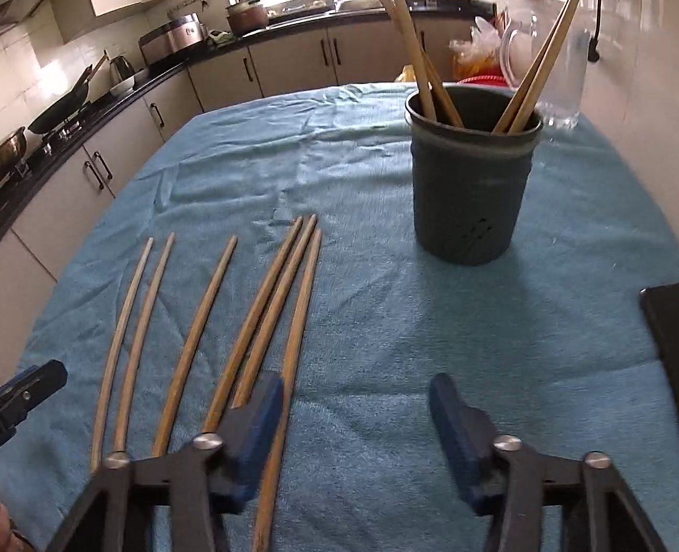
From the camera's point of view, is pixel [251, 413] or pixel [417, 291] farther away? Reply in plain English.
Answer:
pixel [417, 291]
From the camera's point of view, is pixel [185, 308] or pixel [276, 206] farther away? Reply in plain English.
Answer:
pixel [276, 206]
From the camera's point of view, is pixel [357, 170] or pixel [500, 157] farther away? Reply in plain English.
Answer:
pixel [357, 170]
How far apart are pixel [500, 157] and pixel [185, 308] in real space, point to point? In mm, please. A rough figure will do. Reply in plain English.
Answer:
Roughly 232 millimetres in a straight line.
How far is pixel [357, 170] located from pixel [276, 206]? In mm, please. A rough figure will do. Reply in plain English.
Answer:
That's roughly 86 millimetres.
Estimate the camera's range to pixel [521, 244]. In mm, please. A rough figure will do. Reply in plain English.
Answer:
The camera is 213 millimetres from pixel [521, 244].
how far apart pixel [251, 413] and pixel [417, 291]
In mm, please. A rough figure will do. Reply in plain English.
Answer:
About 142 millimetres, straight-line.
